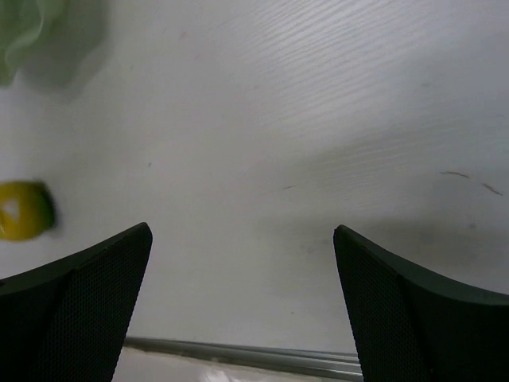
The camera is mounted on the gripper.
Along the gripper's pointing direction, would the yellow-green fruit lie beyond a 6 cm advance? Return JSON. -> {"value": true}
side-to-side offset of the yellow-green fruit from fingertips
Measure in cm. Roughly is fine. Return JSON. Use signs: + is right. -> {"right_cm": -26}
